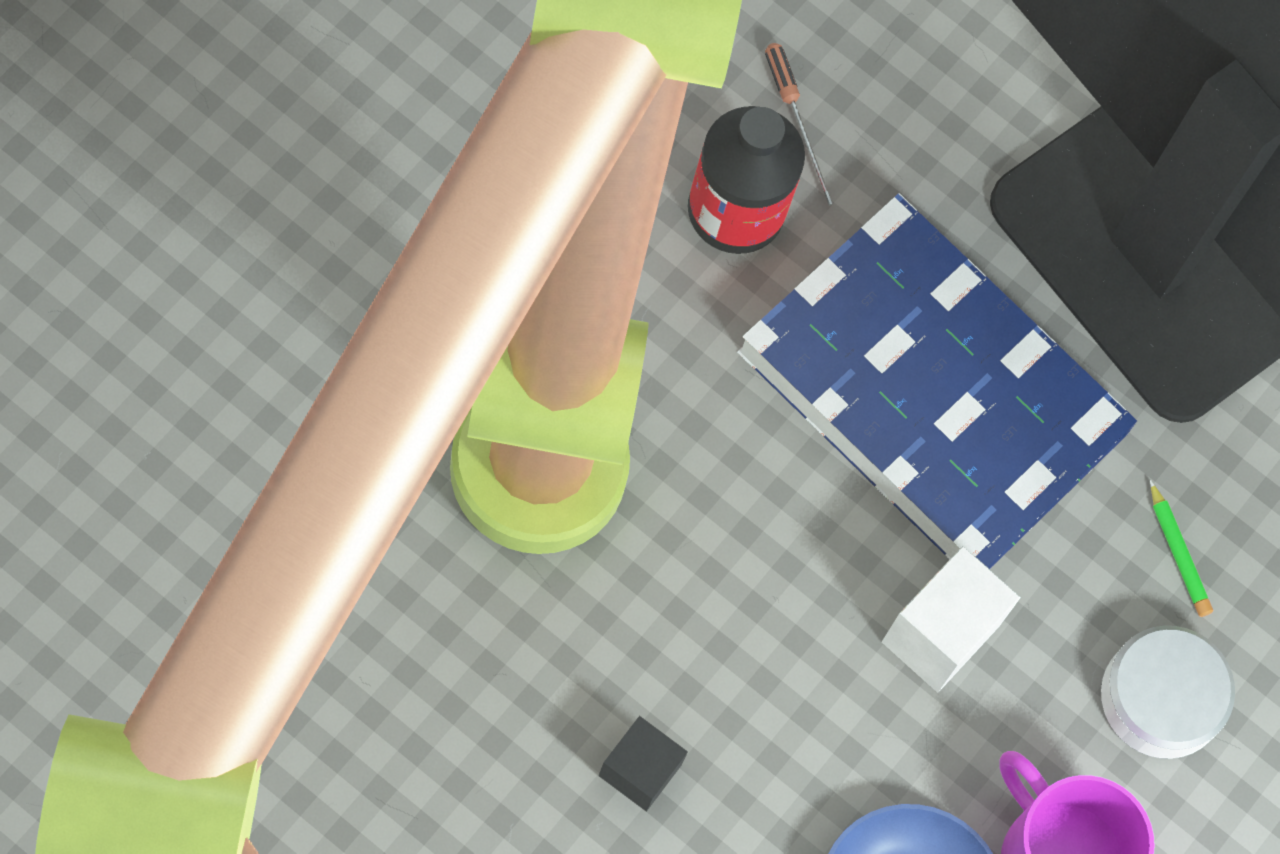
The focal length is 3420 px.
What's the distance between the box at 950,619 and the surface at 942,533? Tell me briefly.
About 0.3 feet.
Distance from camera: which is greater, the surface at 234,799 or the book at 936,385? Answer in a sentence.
I think the book at 936,385.
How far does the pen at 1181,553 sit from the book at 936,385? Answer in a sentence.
My estimate is 0.7 feet.
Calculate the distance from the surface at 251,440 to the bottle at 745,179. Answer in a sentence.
That's roughly 1.2 feet.
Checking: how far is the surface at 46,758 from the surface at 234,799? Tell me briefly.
Close to 1.8 feet.
